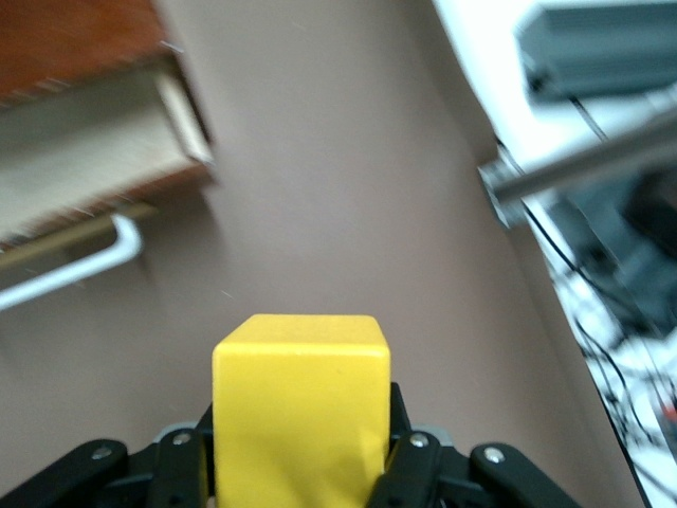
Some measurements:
**Depth estimate for pixel [399, 470], please. Use millimetres. Tell me briefly.**
From where the picture was taken, pixel [399, 470] is about 99 mm away.

**Depth of pixel [358, 432] from the viewer, in millimetres? Tell me briefly.**
Along the camera's viewing axis, pixel [358, 432] is 118 mm out.

**Give a pixel on the yellow block, and its distance along the optical axis in millimetres.**
[302, 406], 118 mm

